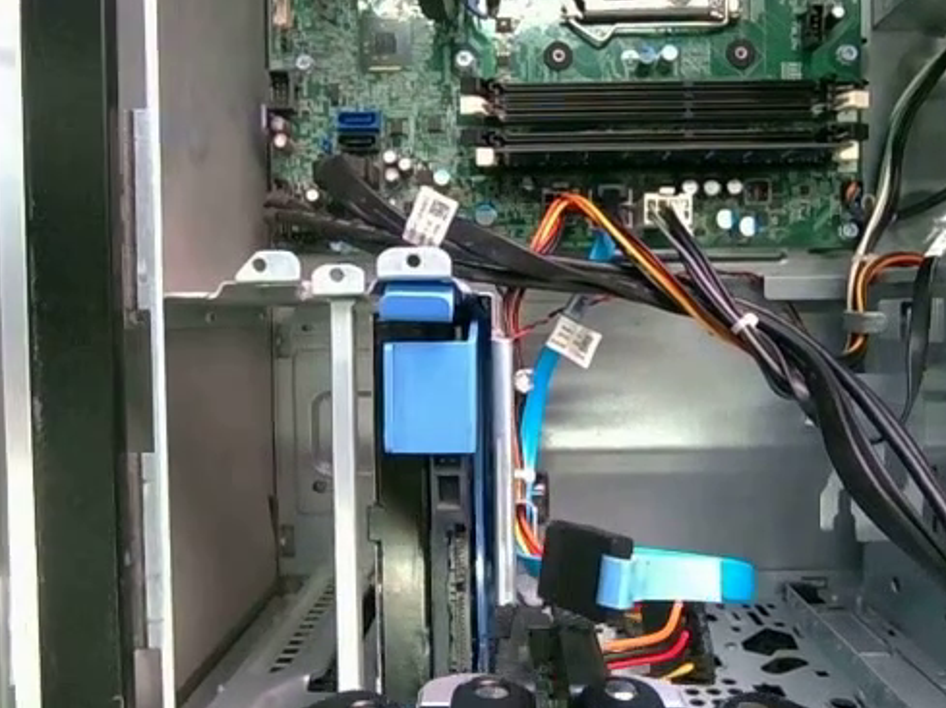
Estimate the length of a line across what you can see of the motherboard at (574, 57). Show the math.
Real size ≈ 24.3 cm
Endpoints: (269, 57), (861, 57)
Size in the image = 861 − 269 = 592 px
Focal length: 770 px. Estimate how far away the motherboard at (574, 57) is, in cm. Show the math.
Distance = focal length × real size ÷ size in the image = 770 × 24.3 ÷ 592 = 31.6 cm
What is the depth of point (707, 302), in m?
0.265
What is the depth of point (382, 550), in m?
0.184
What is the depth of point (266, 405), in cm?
32.1
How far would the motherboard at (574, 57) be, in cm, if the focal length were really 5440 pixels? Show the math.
Distance = focal length × real size ÷ size in the image = 5440 × 24.3 ÷ 592 = 223.3 cm
